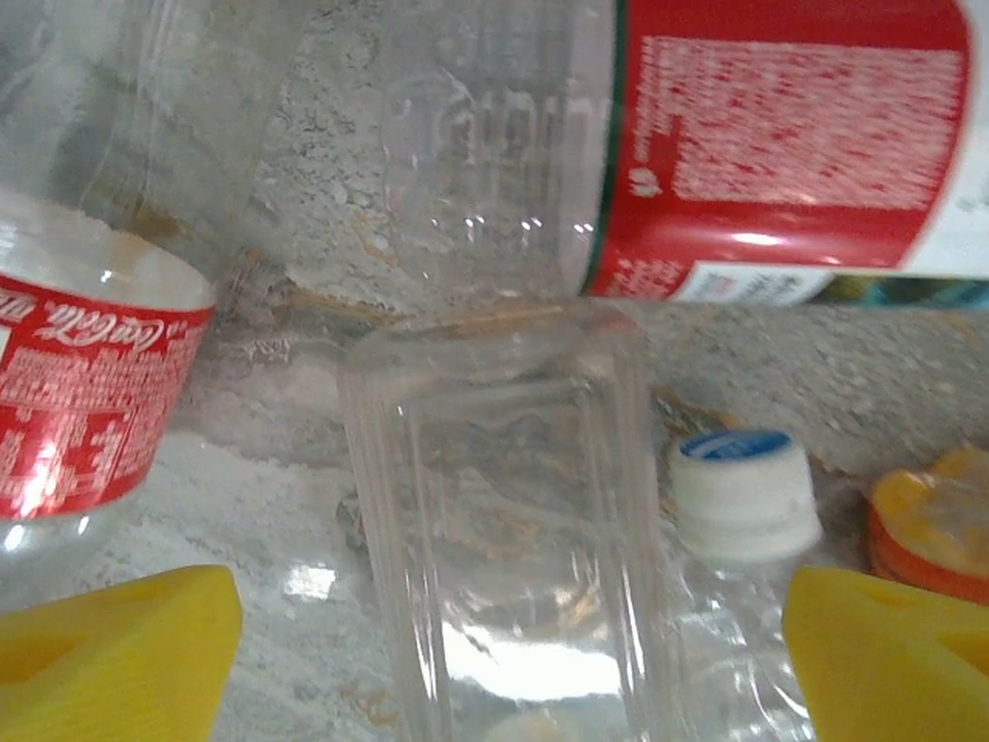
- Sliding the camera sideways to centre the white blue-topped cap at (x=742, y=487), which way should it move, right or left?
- Right.
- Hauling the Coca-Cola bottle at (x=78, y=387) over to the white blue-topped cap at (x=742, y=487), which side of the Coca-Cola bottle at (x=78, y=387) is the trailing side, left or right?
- Left.
